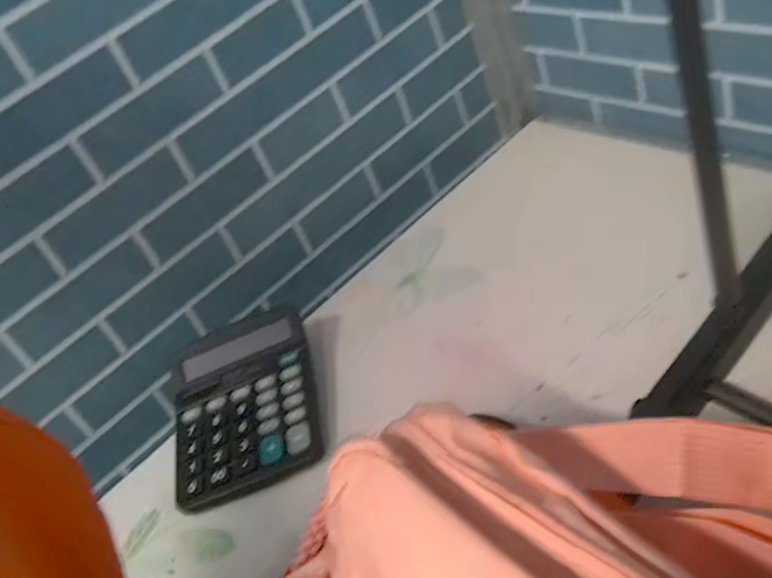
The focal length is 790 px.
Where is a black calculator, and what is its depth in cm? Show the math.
Pixel: (251, 422)
Edge pixels: (177, 424), (318, 388)
Span in pixels = √((318 - 177)² + (424 - 388)²) = 146 px
True span ≈ 11.7 cm
Depth = focal length × true span / span in pixels = 790 × 11.7 / 146 = 63.3 cm
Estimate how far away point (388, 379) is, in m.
0.617
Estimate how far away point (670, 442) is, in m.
0.404
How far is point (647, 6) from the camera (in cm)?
65.7
